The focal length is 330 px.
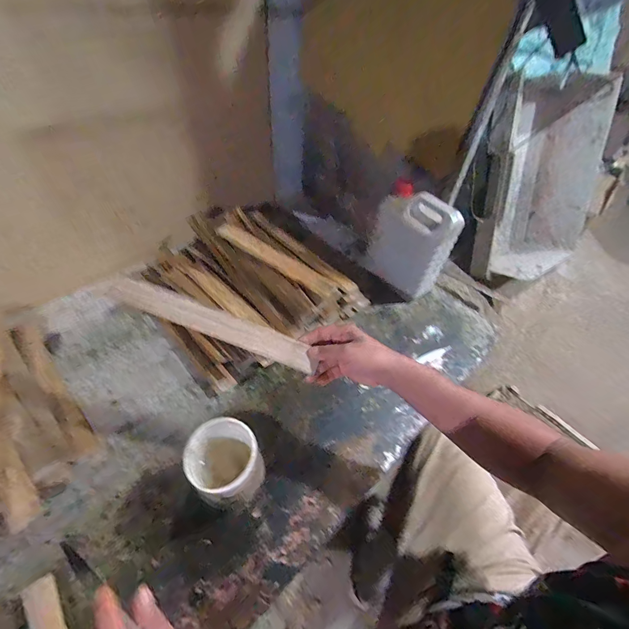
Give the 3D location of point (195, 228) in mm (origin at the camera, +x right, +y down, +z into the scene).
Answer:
(-280, -203, 774)

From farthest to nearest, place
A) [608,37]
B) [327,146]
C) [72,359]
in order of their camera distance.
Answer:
[608,37] → [327,146] → [72,359]

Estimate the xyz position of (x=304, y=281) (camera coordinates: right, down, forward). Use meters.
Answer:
(-0.020, -0.066, 0.653)

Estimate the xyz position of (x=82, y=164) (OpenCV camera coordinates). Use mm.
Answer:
(-478, -309, 677)

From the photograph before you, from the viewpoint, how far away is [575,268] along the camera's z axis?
1.264 metres

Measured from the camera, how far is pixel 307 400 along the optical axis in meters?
0.630

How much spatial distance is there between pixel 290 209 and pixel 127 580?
3.017ft

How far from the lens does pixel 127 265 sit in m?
0.807

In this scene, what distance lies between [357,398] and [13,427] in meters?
0.570

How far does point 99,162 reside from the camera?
0.699 meters

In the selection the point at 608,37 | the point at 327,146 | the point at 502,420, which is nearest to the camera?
the point at 502,420

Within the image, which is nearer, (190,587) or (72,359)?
(190,587)

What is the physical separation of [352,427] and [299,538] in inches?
7.67

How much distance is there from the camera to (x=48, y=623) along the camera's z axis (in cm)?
39.7

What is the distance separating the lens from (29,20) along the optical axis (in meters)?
0.533

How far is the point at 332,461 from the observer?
1.837 ft

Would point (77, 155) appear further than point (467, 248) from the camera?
No

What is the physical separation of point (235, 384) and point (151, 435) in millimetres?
162

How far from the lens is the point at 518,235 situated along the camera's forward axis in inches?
49.40

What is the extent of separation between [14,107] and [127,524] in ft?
2.328

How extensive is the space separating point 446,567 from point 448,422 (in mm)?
245

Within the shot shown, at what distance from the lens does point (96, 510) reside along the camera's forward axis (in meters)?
0.488

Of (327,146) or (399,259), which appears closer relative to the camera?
(399,259)
